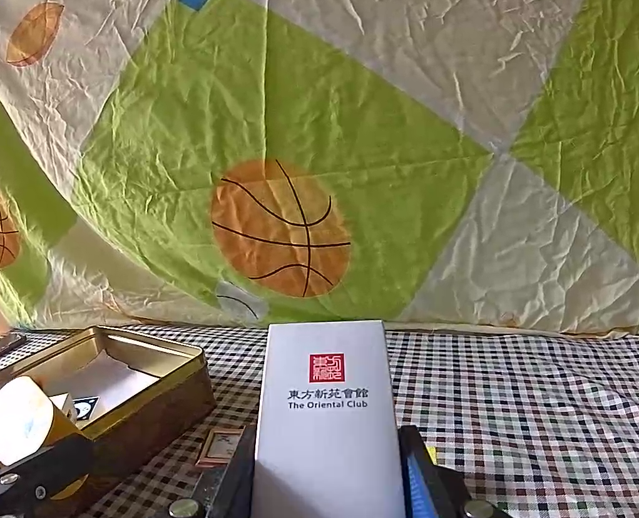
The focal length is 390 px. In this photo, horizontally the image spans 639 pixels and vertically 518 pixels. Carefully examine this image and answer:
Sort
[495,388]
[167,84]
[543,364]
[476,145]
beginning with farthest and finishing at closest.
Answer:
[167,84] > [476,145] > [543,364] > [495,388]

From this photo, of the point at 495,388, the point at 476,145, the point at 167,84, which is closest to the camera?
the point at 495,388

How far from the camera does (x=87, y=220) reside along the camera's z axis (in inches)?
18.68

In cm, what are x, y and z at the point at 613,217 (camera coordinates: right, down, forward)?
(33.1, -6.7, 34.6)

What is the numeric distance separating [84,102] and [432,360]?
53.8cm

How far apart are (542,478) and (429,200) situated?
11.13 inches

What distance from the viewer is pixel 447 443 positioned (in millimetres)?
238

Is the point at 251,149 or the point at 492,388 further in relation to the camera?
the point at 251,149

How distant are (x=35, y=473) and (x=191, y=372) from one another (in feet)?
0.626

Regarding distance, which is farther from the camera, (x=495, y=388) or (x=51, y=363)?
(x=51, y=363)

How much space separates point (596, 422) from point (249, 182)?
0.408 meters

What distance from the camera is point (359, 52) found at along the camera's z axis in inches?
14.38

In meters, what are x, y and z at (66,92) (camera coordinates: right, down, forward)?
(-0.346, -0.254, 0.418)

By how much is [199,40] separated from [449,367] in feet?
1.482

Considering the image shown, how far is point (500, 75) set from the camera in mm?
345

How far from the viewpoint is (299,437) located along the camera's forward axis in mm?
97

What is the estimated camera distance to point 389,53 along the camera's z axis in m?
0.361

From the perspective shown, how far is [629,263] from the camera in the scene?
0.348 metres

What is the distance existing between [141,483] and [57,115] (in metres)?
0.492

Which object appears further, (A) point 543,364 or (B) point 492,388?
(A) point 543,364

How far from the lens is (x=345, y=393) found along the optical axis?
107mm

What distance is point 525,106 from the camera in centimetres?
34.6

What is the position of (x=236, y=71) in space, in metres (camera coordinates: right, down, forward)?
(-0.091, -0.213, 0.387)
